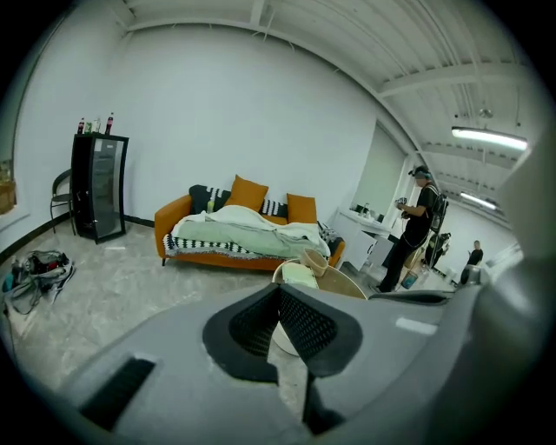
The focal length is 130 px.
> How far apart, point to point, are the book near (300, 276) and point (297, 254)? Roughly is fine.
It comes to 497mm.
> Quick one: depth of the book near (300, 276)? Roughly is fine.
It's about 632mm away.
> How far is point (322, 183) from me, looking through this camera? Roughly is fine.
1708mm, roughly.
> Can you tell me whether point (230, 129) or point (171, 288) is closer to the camera?
Point (171, 288) is in front.
